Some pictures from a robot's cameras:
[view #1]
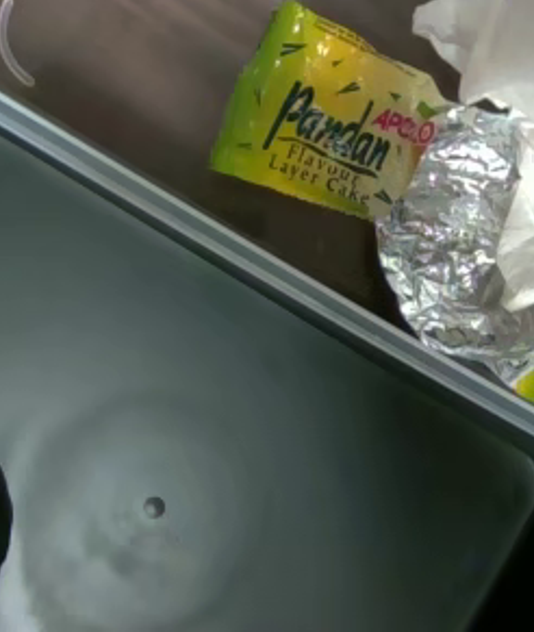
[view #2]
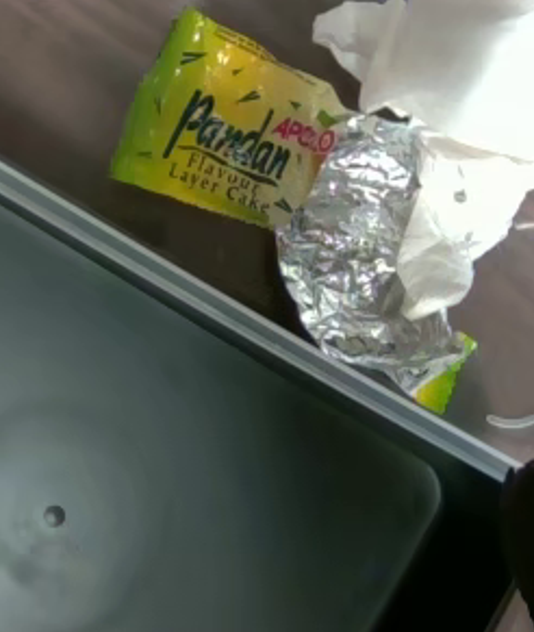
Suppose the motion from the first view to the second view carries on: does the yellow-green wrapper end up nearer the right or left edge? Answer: Left.
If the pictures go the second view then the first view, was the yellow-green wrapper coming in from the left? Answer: Yes.
